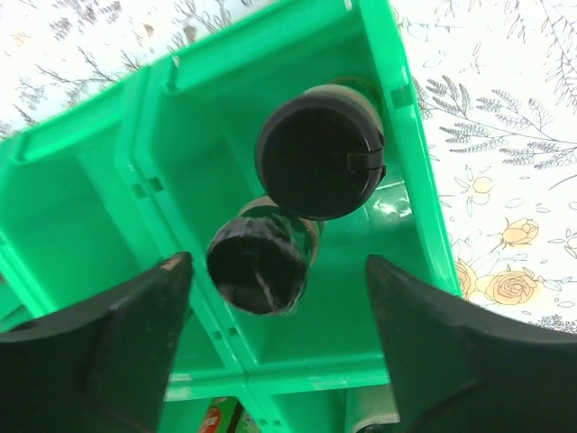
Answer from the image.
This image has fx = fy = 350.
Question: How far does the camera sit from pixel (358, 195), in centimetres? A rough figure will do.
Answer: 11

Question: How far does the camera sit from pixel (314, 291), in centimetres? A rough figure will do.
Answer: 24

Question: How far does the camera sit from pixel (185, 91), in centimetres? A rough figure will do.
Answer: 18

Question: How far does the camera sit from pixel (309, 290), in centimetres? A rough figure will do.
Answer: 25

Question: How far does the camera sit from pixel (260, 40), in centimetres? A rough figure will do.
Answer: 16

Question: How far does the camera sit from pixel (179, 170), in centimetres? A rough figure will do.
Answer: 17

